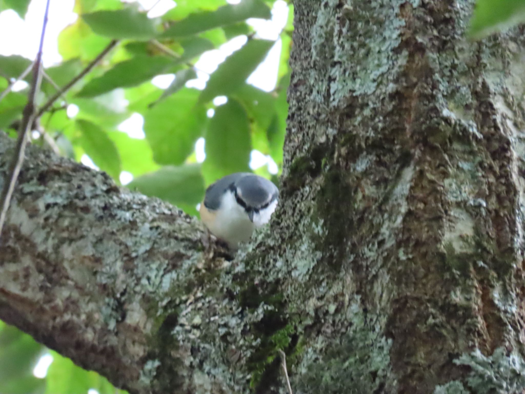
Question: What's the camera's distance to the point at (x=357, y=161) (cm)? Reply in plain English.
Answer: From the look of it, the point at (x=357, y=161) is 42.4 cm from the camera.

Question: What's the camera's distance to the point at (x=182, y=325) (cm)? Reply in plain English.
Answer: From the look of it, the point at (x=182, y=325) is 43.5 cm from the camera.

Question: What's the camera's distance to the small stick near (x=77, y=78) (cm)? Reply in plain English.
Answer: From the look of it, the small stick near (x=77, y=78) is 55.9 cm from the camera.

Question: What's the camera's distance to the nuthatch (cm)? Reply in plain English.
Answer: From the look of it, the nuthatch is 65.8 cm from the camera.

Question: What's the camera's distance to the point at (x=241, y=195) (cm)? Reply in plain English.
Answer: From the look of it, the point at (x=241, y=195) is 67.1 cm from the camera.

